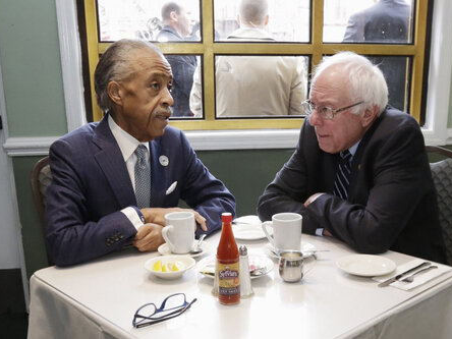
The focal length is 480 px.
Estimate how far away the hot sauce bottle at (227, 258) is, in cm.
115.2
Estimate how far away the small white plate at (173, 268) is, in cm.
133.6
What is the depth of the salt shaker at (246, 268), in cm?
119.0
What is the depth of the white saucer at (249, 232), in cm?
164.5
